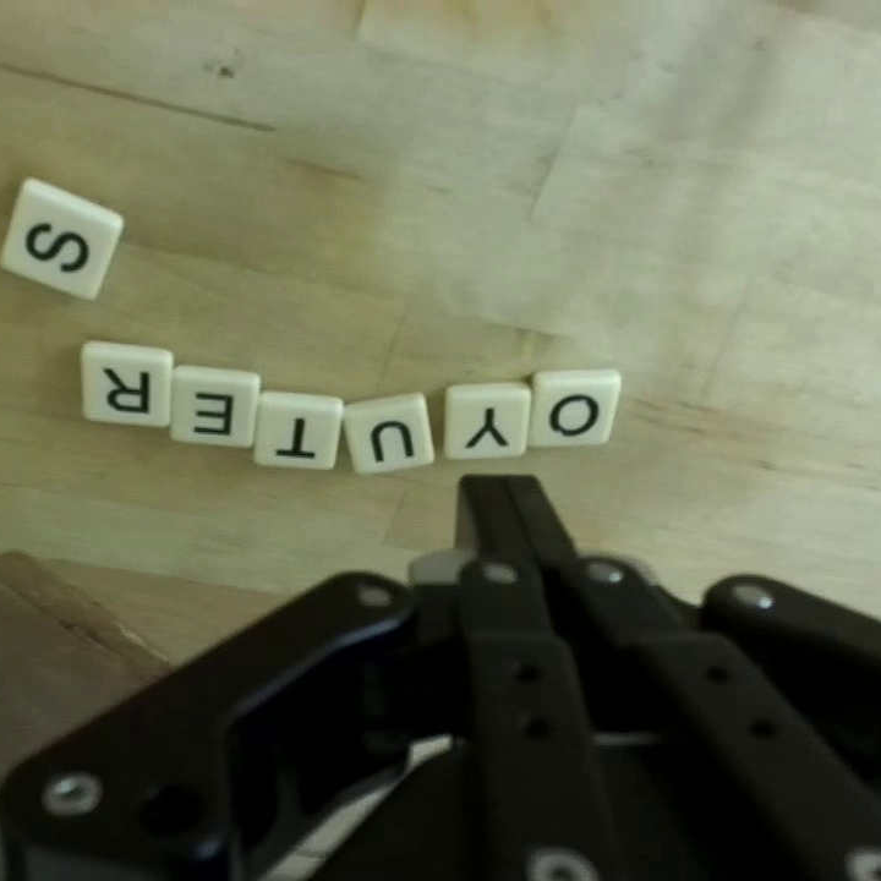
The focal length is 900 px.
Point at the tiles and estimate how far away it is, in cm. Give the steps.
Pixel: (213, 404)
Opposite edges: (174, 402), (253, 411)
Size in pixels = √((253 - 174)² + (411 - 402)²) = 80 px
Actual size ≈ 1.7 cm
Depth = focal length × actual size / size in pixels = 900 × 1.7 / 80 = 19.1 cm
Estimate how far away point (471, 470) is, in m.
0.214
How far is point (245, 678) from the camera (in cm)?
10.2
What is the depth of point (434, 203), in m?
0.171
